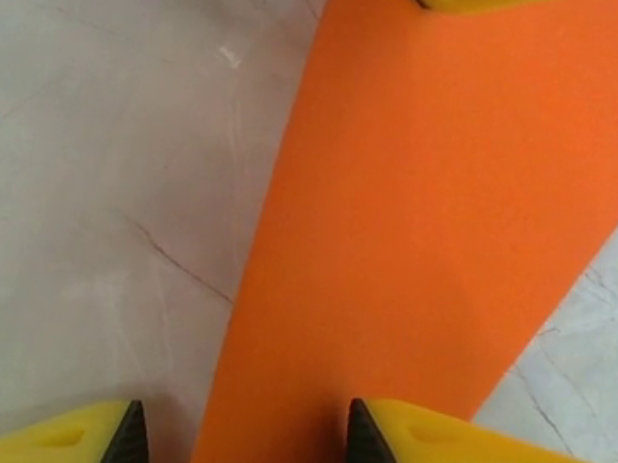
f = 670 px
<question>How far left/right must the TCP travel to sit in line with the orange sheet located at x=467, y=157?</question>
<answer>36 millimetres to the right.</answer>
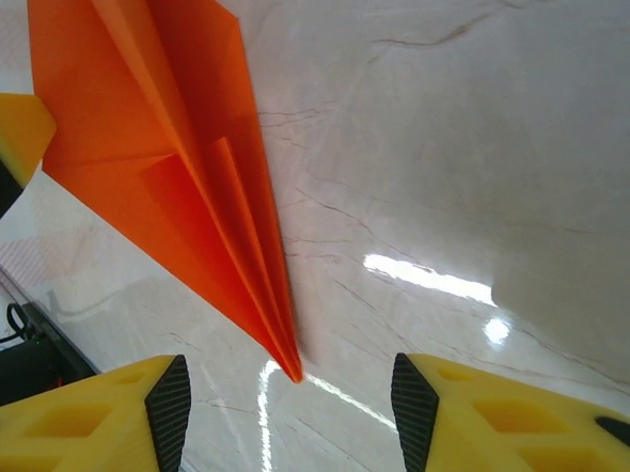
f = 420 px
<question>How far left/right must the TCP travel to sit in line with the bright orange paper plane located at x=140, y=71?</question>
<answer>51 millimetres to the left.</answer>
